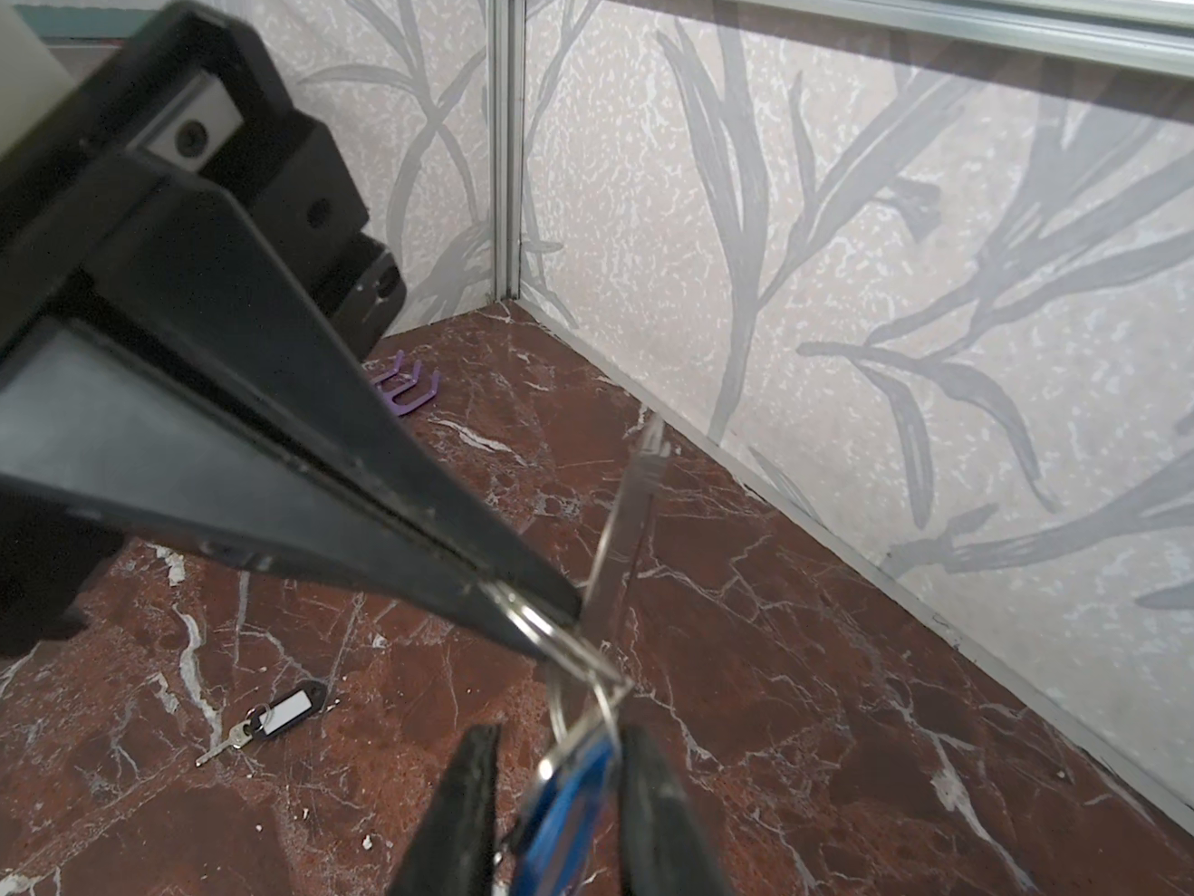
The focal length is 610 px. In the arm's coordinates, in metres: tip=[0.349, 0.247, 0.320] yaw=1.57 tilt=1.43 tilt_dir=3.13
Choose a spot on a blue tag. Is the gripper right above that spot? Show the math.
Blue tag: pixel (568, 815)
Going straight down, the gripper lands at: (542, 752)
Error right in the image: about 0.003 m
Error up in the image: about -0.011 m
Image right, in the arm's axes = (cos(yaw), sin(yaw)) = (cos(1.57), sin(1.57)) = (0.001, 1.000)
Image up, in the arm's axes = (-sin(yaw), cos(yaw)) = (-1.000, 0.001)
Move = error right * image right + error up * image up = 0.003 * (0.001, 1.000) + (-0.011) * (-1.000, 0.001) = (0.011, 0.003) m
New position = tip + move = (0.349, 0.247) + (0.011, 0.003) = (0.360, 0.250) m
Length of the move = sqrt(0.011^2 + 0.003^2) = 0.011 m
Lined up (within 0.02 m)? 0.011 < 0.02, so yes
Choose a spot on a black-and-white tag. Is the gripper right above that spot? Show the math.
Black-and-white tag: pixel (284, 716)
Going straight down, the gripper lands at: (542, 752)
Error right in the image: about -0.155 m
Error up in the image: about 0.176 m
Image right, in the arm's axes = (cos(yaw), sin(yaw)) = (cos(1.57), sin(1.57)) = (0.001, 1.000)
Image up, in the arm's axes = (-sin(yaw), cos(yaw)) = (-1.000, 0.001)
Move = error right * image right + error up * image up = -0.155 * (0.001, 1.000) + 0.176 * (-1.000, 0.001) = (-0.176, -0.155) m
New position = tip + move = (0.349, 0.247) + (-0.176, -0.155) = (0.173, 0.092) m
Length of the move = sqrt((-0.176)^2 + (-0.155)^2) = 0.235 m
Lined up (within 0.02 m)? 0.235 >= 0.02, so no
